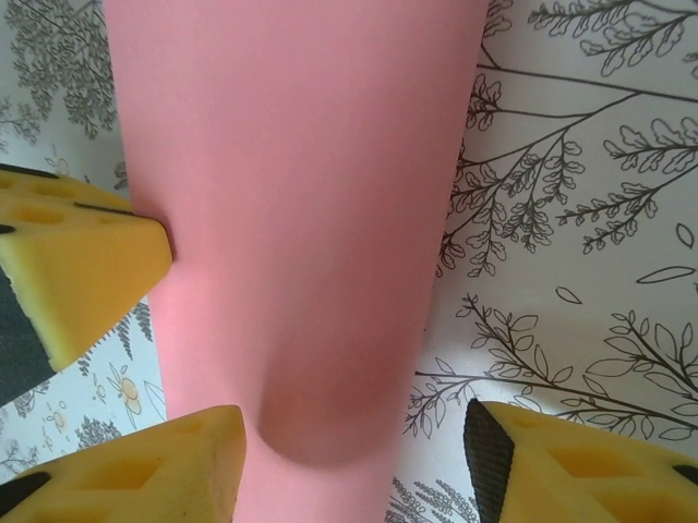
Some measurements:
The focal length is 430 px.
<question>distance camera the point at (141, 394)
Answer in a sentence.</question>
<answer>Looking through the camera, the point at (141, 394) is about 18.6 centimetres away.</answer>
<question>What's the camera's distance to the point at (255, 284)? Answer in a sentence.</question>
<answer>The camera sees the point at (255, 284) at a depth of 11.0 centimetres.</answer>
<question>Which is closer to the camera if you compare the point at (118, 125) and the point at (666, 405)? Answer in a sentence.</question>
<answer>Between the point at (118, 125) and the point at (666, 405), the lens is nearest to the point at (666, 405).</answer>
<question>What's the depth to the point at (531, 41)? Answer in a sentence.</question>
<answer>Measured from the camera, the point at (531, 41) is 8.6 centimetres away.</answer>
